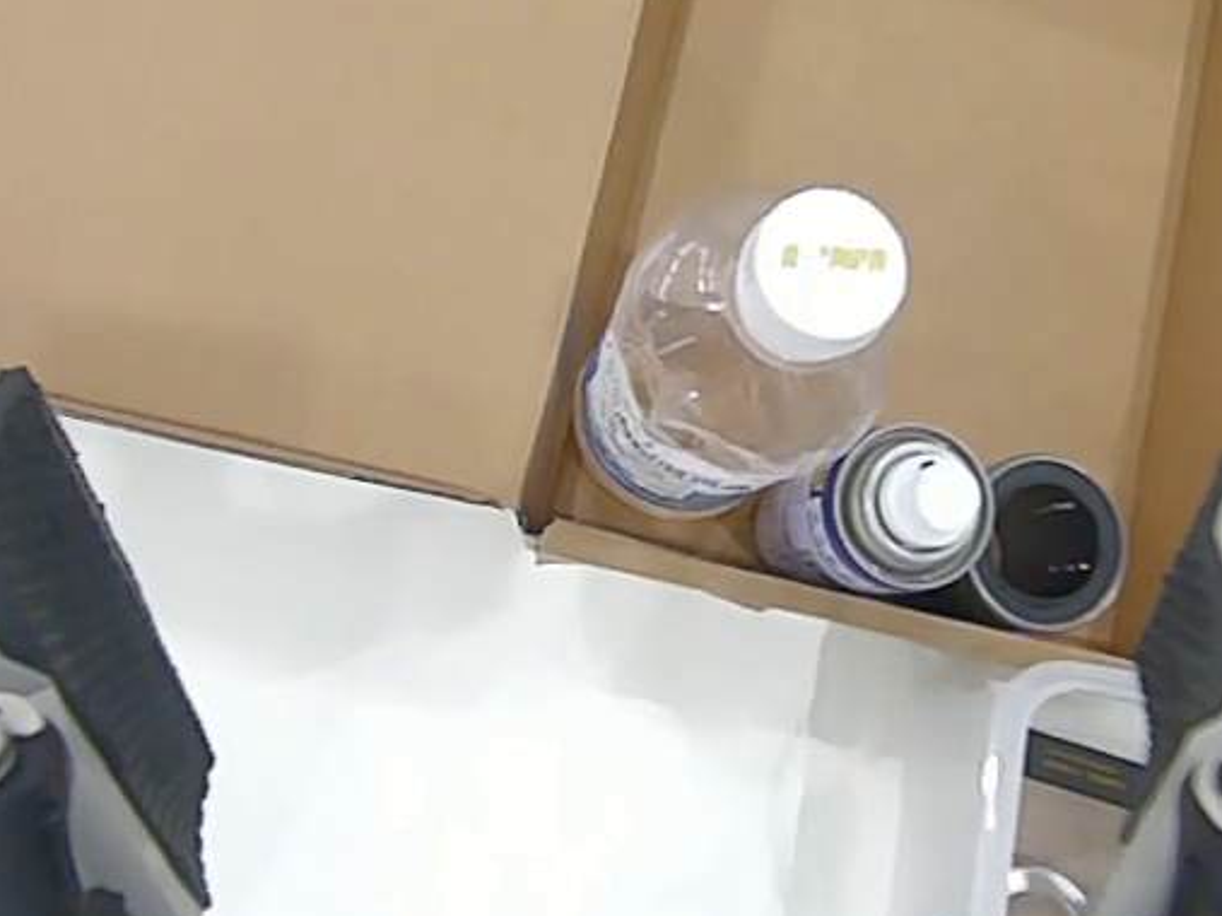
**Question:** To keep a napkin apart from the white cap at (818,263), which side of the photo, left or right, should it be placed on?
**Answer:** Left.

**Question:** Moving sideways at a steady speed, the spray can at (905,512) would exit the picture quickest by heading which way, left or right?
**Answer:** Right.

